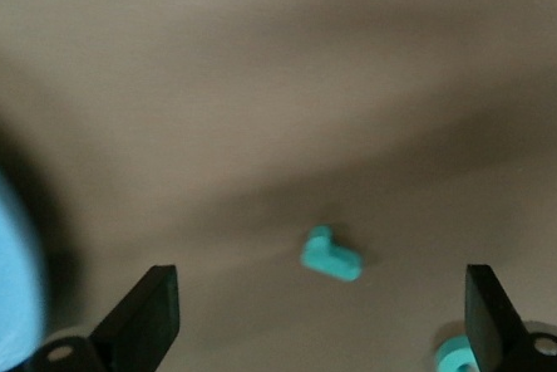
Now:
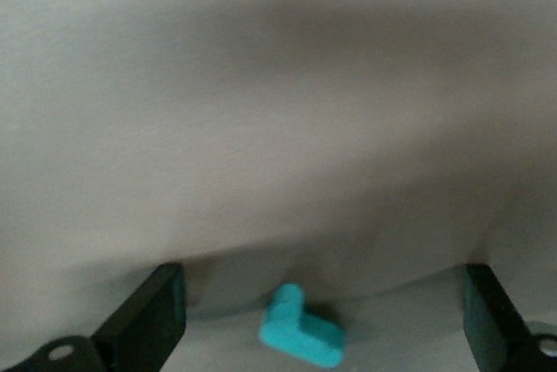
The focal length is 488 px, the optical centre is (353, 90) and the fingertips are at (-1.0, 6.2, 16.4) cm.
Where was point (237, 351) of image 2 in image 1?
[284, 265]
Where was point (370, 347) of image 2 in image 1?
[382, 267]
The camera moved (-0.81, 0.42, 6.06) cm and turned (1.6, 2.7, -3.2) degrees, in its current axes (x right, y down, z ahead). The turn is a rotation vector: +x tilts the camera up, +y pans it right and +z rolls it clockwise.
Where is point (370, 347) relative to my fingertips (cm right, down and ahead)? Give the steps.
Match in image 1: (382, 267)
Lens distortion: small
Corrected for the turn = (382, 267) rotated by (-1.6, -2.7, 3.2) degrees = (349, 283)
Parallax in y = 283 - 347 = -64 px
Pixels from centre = 283 - 90 = 193 px
Depth = (focal length · move down - pixels from centre · move ahead) / parallax = (488 · 0.42 - 193 · 6.06) / (-64) = (204.96 - 1169.58) / (-64) = -964.62 / (-64) = 15.1 cm
Right of the camera = (x - centre x) · depth / focal length = (370 - 353) · 15.1 / 488 = 0.5 cm
Down from the camera = (y - centre y) · depth / focal length = (347 - 90) · 15.1 / 488 = 8.0 cm
From the fingertips = (right, down, depth) - fingertips = (0.5, 8.0, 15.1) - (-1.0, 6.2, 16.4) = (1.5, 1.8, -1.3) cm
If I closed now, would that point be between the fingertips? maybe
